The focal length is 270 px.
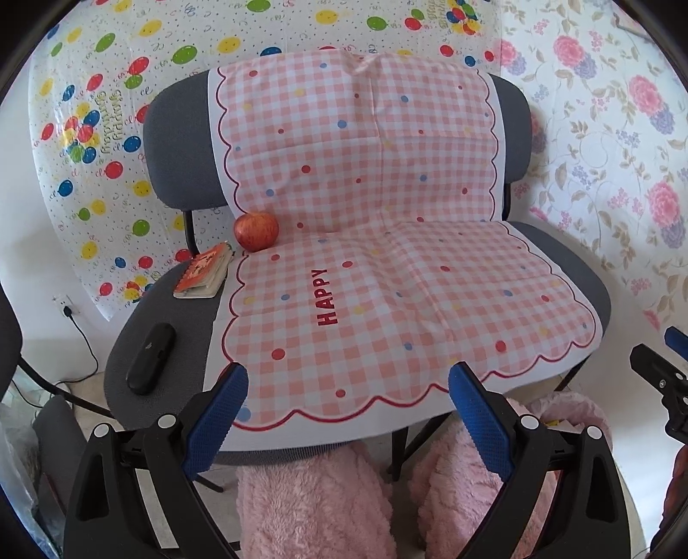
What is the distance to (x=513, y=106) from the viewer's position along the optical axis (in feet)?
1.306

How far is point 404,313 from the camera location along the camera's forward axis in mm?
302

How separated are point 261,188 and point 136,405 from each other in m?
0.393

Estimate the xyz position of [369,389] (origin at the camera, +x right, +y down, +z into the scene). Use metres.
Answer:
(0.022, 0.091, 0.240)

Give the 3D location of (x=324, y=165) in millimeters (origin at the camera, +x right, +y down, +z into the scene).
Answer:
(-37, -217, 412)

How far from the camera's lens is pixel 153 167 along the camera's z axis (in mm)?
355

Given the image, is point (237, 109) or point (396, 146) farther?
point (396, 146)

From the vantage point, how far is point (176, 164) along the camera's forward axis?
0.364 meters

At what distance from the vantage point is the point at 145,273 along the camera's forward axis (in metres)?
0.538

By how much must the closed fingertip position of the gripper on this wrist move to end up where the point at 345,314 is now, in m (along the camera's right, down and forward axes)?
(-0.001, -0.010, 0.181)

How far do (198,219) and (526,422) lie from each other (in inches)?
25.28

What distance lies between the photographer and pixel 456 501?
0.206 metres

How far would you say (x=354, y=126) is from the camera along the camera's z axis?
0.378 metres

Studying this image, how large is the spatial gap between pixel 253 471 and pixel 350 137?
0.487 m

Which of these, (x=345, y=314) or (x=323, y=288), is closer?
(x=345, y=314)

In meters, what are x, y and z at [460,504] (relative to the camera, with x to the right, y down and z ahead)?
(0.123, 0.227, 0.199)

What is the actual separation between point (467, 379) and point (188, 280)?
1.309ft

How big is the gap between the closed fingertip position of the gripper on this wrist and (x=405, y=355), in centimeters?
14.9

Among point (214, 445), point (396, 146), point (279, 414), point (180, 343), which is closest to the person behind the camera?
point (214, 445)

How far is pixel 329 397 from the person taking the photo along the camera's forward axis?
0.238 meters

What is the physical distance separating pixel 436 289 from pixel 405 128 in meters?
0.302

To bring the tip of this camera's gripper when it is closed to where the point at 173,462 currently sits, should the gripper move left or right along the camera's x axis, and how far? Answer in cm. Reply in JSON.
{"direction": "left", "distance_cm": 4.4}

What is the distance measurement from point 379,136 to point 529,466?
475mm

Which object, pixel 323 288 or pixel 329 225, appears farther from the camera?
pixel 329 225

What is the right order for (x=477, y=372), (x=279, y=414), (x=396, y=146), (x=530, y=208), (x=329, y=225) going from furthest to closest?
(x=530, y=208)
(x=329, y=225)
(x=396, y=146)
(x=477, y=372)
(x=279, y=414)

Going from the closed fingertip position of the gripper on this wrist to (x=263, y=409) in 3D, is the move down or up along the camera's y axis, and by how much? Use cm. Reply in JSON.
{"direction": "down", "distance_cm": 7.7}

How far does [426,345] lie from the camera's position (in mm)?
279
